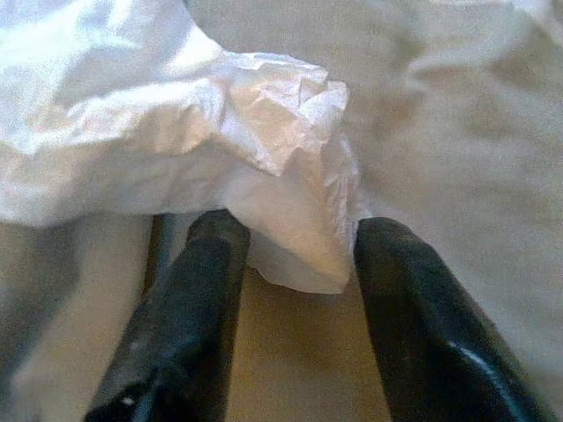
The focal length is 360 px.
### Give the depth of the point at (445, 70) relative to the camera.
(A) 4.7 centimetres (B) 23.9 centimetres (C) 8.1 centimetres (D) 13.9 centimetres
D

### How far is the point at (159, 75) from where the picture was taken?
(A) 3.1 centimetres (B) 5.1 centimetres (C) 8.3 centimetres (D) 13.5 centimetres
C

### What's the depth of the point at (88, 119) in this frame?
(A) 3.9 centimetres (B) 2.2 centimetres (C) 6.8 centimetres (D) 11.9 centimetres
C

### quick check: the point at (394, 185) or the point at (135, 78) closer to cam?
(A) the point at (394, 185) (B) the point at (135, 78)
B

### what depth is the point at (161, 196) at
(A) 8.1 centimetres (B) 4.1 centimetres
A

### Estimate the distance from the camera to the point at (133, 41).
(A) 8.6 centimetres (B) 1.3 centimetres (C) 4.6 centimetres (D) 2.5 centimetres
A

